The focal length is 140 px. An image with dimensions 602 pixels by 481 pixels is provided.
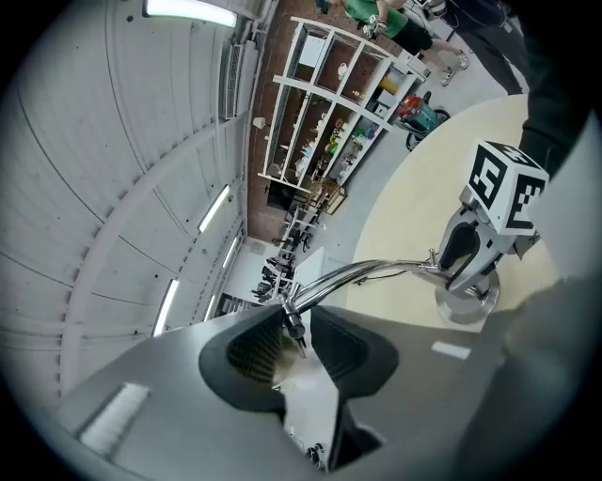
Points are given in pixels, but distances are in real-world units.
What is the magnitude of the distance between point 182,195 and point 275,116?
2.27m

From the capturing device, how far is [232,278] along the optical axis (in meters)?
4.83

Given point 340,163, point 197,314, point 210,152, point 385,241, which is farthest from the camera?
point 197,314

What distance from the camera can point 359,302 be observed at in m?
0.55

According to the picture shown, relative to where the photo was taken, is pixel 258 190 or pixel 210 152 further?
pixel 258 190

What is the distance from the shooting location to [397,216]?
501 millimetres

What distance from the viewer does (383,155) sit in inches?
78.85

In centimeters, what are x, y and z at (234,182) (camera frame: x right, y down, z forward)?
(-210.6, -186.0, 423.6)

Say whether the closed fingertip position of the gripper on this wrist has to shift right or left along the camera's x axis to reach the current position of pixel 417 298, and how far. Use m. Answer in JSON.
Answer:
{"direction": "right", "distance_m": 0.330}

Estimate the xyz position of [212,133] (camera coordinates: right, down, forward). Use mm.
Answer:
(-1516, -1849, 1904)

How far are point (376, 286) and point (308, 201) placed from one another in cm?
367.2

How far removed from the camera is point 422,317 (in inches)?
11.04

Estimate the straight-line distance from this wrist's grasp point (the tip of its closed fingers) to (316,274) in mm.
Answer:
1047

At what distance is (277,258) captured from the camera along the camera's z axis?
452.6 cm

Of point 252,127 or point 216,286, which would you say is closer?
point 252,127

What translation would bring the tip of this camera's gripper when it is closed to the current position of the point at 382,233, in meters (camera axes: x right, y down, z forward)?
(0.354, -0.079, 0.453)

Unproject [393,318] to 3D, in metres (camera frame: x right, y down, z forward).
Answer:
(0.303, 0.254, 0.370)

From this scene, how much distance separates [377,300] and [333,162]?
303.8cm

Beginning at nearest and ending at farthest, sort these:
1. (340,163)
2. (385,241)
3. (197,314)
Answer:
1. (385,241)
2. (340,163)
3. (197,314)

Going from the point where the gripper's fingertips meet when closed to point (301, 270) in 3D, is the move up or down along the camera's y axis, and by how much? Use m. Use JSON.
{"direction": "down", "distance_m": 0.299}

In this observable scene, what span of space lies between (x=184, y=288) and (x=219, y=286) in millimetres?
1660

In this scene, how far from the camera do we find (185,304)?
3.17 m

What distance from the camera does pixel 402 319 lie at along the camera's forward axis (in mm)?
338

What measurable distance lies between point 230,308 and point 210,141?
5.04m

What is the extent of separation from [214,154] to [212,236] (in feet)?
7.88

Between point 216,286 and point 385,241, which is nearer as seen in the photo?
point 385,241

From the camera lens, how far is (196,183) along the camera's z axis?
2.40m
